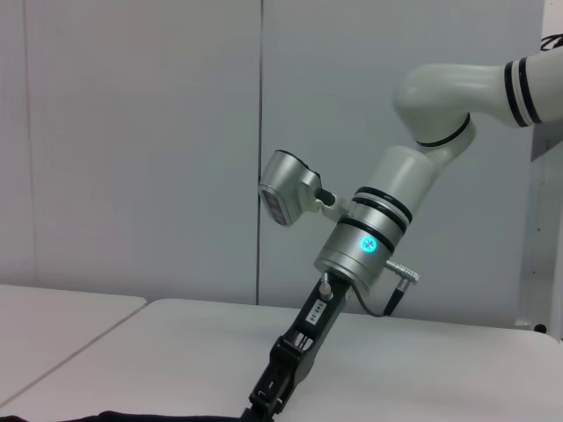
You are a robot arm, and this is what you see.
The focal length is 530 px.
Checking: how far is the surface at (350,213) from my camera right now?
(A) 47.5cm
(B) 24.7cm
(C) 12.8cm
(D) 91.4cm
(A) 47.5cm
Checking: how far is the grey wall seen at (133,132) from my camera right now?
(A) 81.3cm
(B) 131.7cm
(A) 81.3cm
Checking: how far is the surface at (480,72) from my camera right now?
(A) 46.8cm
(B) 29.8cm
(A) 46.8cm
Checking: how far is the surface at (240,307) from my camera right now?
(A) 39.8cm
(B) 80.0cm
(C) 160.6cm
(B) 80.0cm
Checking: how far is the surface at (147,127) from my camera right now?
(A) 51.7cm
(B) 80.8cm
(B) 80.8cm
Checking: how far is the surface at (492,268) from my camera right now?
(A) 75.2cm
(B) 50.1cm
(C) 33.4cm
(A) 75.2cm
